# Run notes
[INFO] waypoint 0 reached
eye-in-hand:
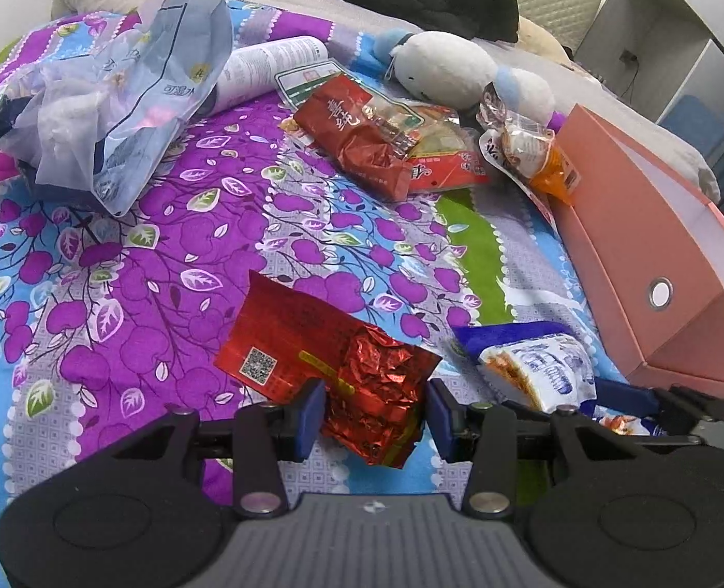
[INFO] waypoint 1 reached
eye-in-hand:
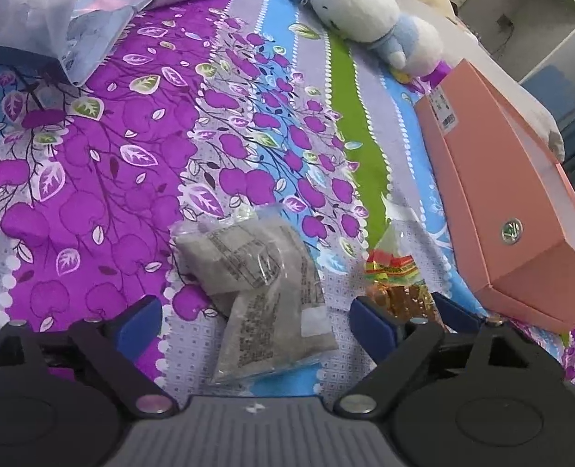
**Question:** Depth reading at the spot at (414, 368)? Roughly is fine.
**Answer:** 8 cm.

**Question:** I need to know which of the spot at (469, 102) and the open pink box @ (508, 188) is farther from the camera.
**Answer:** The spot at (469, 102).

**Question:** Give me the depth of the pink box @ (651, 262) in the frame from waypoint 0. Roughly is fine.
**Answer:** 24 cm.

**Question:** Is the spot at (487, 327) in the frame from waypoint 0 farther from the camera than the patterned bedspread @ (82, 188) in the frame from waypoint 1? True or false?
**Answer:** True.

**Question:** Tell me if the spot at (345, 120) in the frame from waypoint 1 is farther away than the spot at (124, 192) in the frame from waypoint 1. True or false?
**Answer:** True.

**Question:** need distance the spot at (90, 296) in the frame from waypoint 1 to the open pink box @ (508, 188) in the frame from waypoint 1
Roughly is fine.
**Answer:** 35 cm.

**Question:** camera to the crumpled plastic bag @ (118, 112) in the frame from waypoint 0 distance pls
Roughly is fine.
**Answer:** 23 cm.

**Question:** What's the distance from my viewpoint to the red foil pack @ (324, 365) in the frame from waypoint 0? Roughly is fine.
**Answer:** 16 cm.

